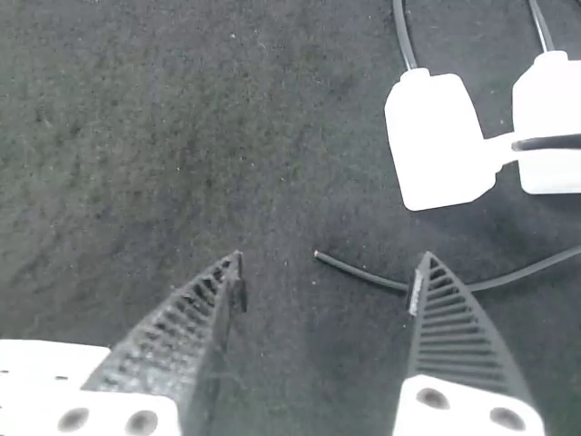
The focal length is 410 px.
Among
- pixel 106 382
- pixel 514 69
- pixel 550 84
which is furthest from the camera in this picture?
pixel 514 69

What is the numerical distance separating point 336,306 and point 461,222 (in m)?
0.060

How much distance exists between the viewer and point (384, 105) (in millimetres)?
176

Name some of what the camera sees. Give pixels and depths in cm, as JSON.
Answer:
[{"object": "white plastic socket blocks", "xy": [440, 145], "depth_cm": 15.1}]

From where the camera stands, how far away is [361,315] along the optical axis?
0.514 feet

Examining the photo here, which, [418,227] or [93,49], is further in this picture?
[93,49]

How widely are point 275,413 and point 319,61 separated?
14.5 cm

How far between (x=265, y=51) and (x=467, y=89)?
8.9 cm

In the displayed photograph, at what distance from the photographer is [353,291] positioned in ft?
0.522

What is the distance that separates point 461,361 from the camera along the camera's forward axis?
8.8cm

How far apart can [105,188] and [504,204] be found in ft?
0.537

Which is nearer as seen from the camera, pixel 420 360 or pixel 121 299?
pixel 420 360

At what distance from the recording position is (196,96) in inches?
7.22

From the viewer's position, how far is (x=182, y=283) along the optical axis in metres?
0.164

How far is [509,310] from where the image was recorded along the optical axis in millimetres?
154

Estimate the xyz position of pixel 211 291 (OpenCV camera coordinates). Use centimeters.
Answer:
(-2.0, 2.1, 11.1)

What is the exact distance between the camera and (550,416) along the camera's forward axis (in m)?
0.144

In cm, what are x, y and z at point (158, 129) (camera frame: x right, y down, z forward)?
(-5.6, -3.6, 18.1)
